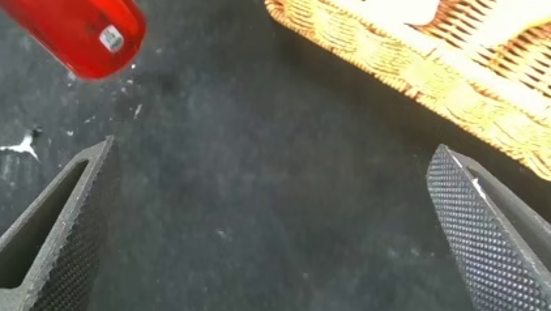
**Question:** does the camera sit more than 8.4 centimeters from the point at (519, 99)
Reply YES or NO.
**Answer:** YES.

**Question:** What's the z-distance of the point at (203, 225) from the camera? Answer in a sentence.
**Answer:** I'd estimate 27.7 centimeters.

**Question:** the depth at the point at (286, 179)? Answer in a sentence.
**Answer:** The point at (286, 179) sits about 27.5 centimeters away.

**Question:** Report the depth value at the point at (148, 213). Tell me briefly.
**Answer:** About 28.6 centimeters from the camera.

